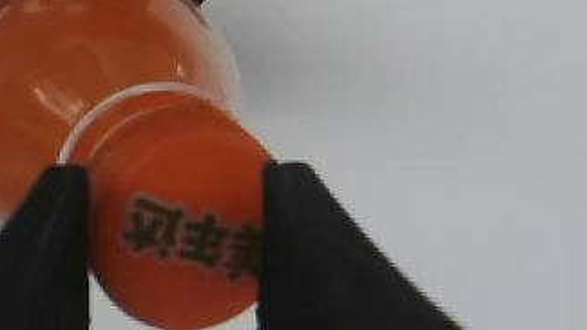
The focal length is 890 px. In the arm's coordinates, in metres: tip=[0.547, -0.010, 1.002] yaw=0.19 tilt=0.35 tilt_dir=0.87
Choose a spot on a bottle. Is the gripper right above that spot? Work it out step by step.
Bottle: pixel (71, 60)
Where the gripper would land: (178, 236)
Gap right in the picture ≈ -0.007 m
Gap up in the picture ≈ 0.016 m
Picture right, in the arm's axes = (cos(yaw), sin(yaw)) = (cos(0.19), sin(0.19)) = (0.982, 0.189)
Picture up, in the arm's axes = (-sin(yaw), cos(yaw)) = (-0.189, 0.982)
Move = gap right · picture right + gap up · picture up = -0.007 · (0.982, 0.189) + 0.016 · (-0.189, 0.982) = (-0.010, 0.014) m
Goal = tip + move = (0.547, -0.010) + (-0.010, 0.014) = (0.537, 0.004) m
Distance to move = √((-0.010)² + 0.014²) = 0.017 m
Lined up (within 0.02 m)? 0.017 < 0.02, so yes
